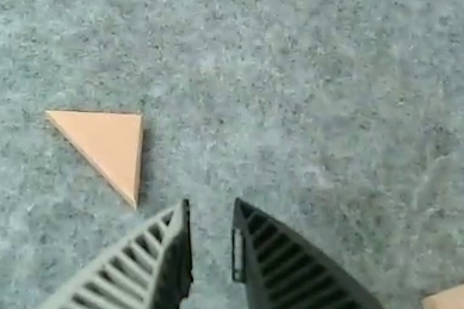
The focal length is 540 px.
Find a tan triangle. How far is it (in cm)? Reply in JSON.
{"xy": [109, 137], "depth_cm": 19.1}
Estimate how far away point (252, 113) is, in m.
0.199
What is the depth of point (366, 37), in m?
0.213
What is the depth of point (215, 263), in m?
0.180
